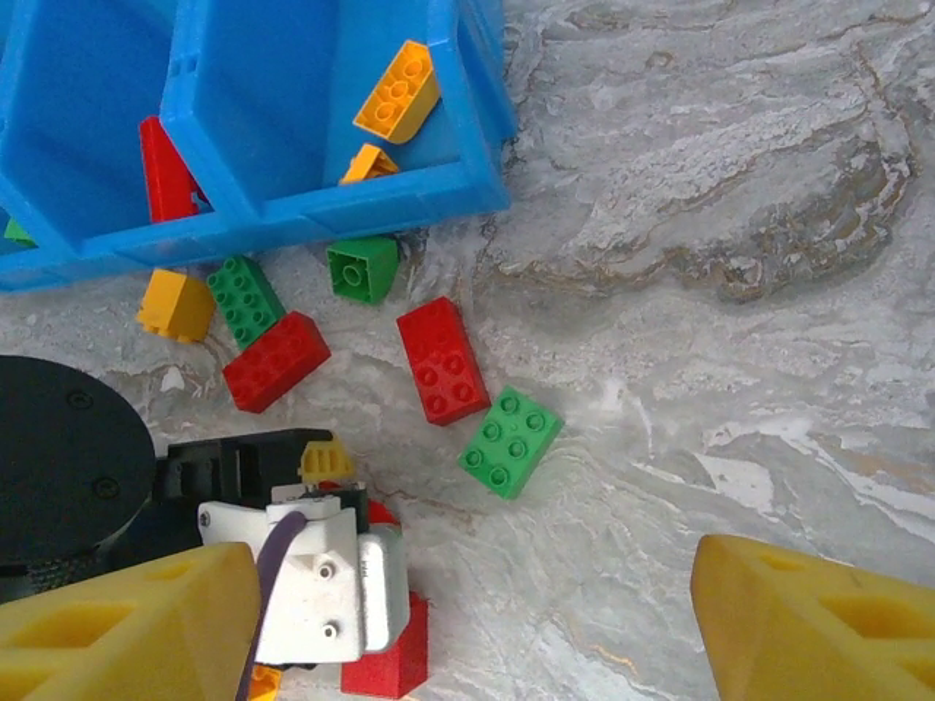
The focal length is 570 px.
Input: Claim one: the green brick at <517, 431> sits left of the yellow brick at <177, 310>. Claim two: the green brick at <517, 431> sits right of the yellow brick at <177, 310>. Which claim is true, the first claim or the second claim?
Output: The second claim
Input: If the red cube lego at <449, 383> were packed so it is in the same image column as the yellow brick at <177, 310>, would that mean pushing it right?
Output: No
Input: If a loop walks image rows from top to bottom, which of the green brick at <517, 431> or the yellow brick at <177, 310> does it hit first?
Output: The yellow brick
